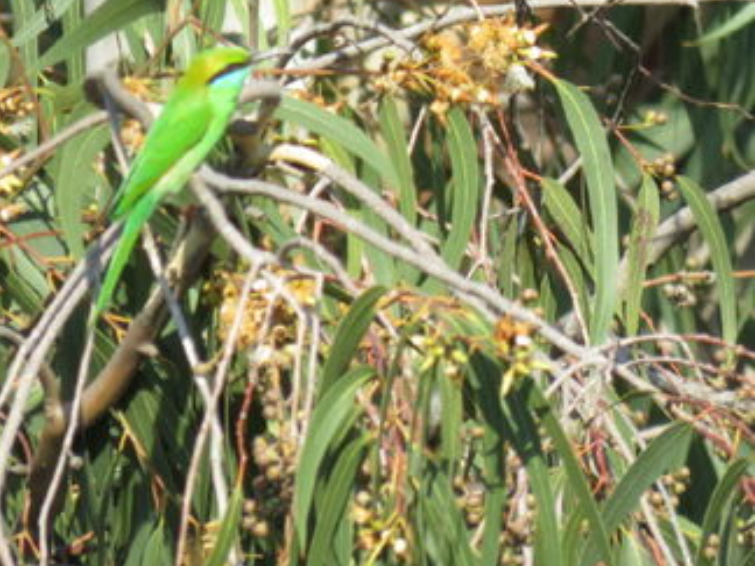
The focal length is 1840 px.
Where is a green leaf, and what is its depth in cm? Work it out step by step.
Location: (597, 201)
Edge pixels: (579, 89), (604, 341)
Apparent span = √((604 − 579)² + (341 − 89)²) = 253 px
Real span ≈ 14.5 cm
Distance = focal length × real span / apparent span = 1840 × 14.5 / 253 = 105.5 cm
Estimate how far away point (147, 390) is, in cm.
105.2
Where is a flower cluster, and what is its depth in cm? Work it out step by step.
Location: (469, 64)
Edge pixels: (376, 87), (551, 54)
Apparent span = √((551 − 376)² + (87 − 54)²) = 178 px
Real span ≈ 10.0 cm
Distance = focal length × real span / apparent span = 1840 × 10.0 / 178 = 103.4 cm
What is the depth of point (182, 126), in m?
0.990
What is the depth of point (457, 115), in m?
1.074
